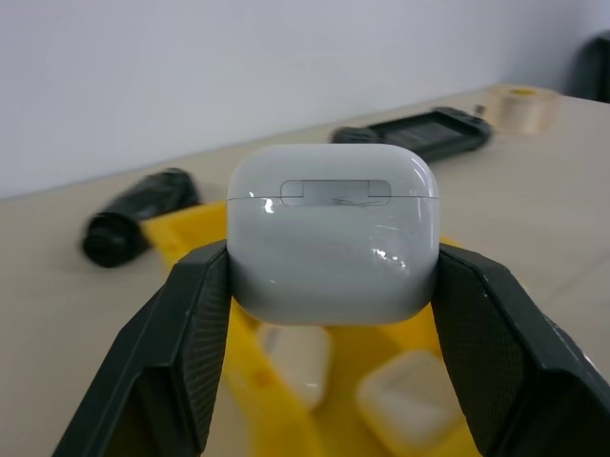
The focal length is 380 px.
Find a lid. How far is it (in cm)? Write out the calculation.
Location: (382, 170)
Opposite edges: (233, 172), (429, 170)
Apparent size = sqrt((429 - 233)^2 + (172 - 170)^2) = 196 px
Physical size: about 4.8 cm
Depth = focal length * physical size / apparent size = 380 * 4.8 / 196 = 9.3 cm
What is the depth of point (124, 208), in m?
0.346
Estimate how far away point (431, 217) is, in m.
0.089
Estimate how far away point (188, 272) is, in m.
0.079
